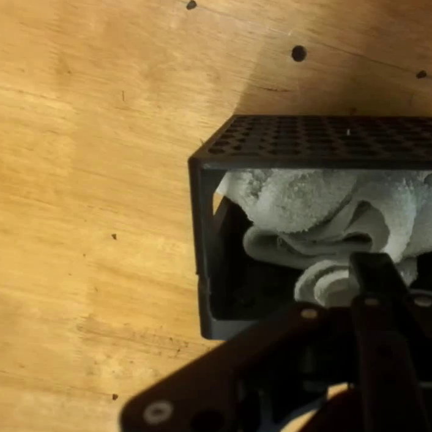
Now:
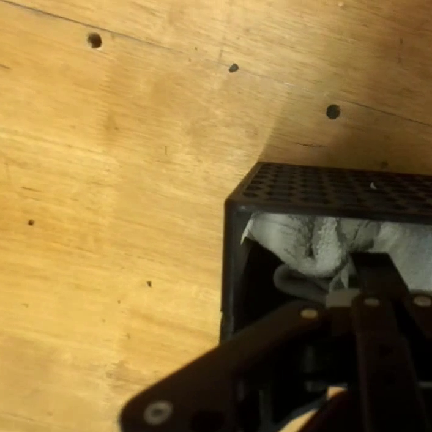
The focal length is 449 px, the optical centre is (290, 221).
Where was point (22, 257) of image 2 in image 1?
out of view
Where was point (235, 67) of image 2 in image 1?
[193, 3]
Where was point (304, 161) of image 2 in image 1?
[269, 107]
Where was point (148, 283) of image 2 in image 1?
[113, 236]
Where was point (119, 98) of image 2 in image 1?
[70, 39]
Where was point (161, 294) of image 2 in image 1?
[126, 246]
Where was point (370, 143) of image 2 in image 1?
[338, 87]
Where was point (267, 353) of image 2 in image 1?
on the gripper
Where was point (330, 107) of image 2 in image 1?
[295, 48]
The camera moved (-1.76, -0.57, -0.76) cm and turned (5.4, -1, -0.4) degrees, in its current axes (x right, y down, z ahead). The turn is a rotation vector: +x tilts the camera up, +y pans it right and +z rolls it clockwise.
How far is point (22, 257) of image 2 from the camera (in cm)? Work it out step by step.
In image 1: out of view, so can't triangulate
Depth by eye ≈ 32.7 cm
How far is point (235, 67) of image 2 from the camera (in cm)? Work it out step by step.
In image 1: (193, 3)
Lens distortion: small
Without the rotation = (193, 3) rotated by (-5.4, 1, 0.4) degrees = (206, 53)
Parallax in x = 206 − 235 = -29 px
Pixels from centre = 206 − 290 = -84 px
Depth = (focal length × move right − pixels from centre × move ahead) ÷ parallax = (449 × (-1.76) − (-84) × (-0.76)) ÷ (-29) = (-790.24 − 63.84) ÷ (-29) = -854.08 ÷ (-29) = 29.5 cm
